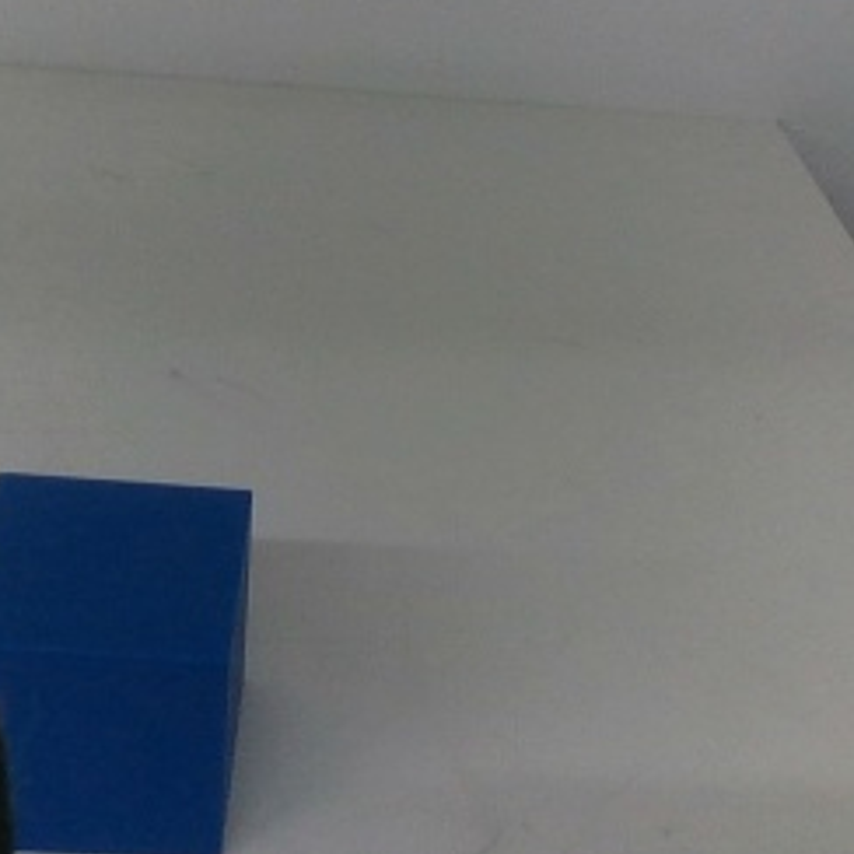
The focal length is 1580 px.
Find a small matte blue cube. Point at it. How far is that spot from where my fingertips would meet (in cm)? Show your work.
Where the fingertips would meet: pixel (487, 795), depth ≈ 11.9 cm
Small matte blue cube: pixel (99, 603), depth ≈ 27.9 cm
Ahead = object depth - fingertip depth = 27.9 - 11.9 = 16.0 cm
Right of the fingertips ≈ -5.9 cm
Down from the fingertips ≈ 0.9 cm
Straight-line distance = √(ahead² + right² + down²) = √(16.0² + (-5.9)² + 0.9²) = 17.1 cm
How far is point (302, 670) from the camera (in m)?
0.345
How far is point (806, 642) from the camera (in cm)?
36.9
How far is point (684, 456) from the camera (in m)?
0.435
